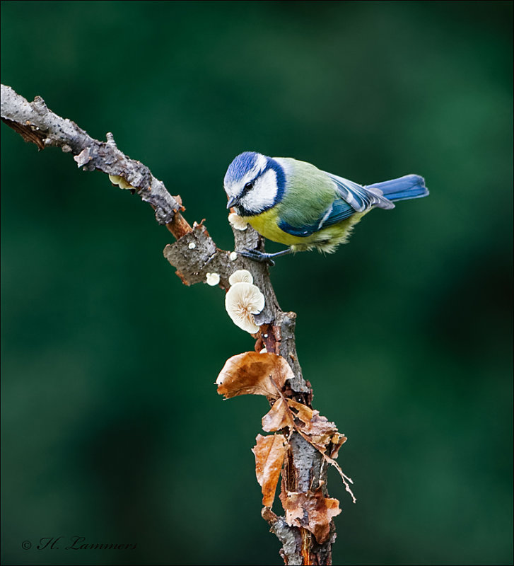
The true width of the small white mushroom seen at (244, 305) is 0.7 in.
The breadth of the blue tit seen at (305, 201) is about 2.0 in.
Comparing the blue tit seen at (305, 201) with the small white mushroom seen at (244, 305), the object at greater depth is the blue tit.
